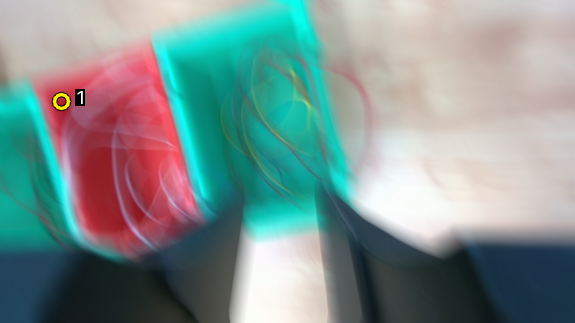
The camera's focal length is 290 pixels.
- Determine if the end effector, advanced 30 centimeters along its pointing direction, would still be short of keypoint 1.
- No
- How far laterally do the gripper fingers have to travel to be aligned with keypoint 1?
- 20 centimeters to the left
